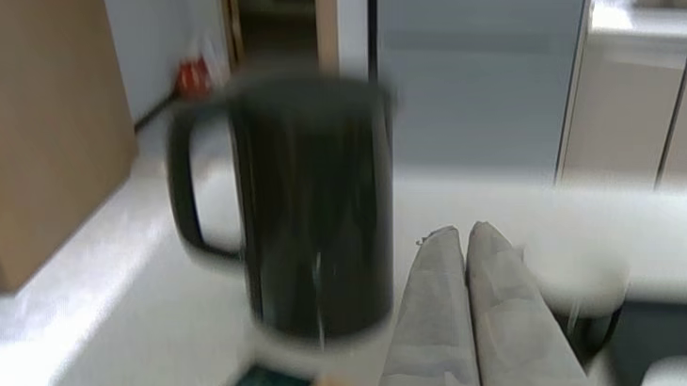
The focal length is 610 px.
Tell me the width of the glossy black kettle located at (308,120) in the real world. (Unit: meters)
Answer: Around 0.183 m.
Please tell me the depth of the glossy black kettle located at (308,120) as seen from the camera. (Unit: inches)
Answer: Around 18.4 in.
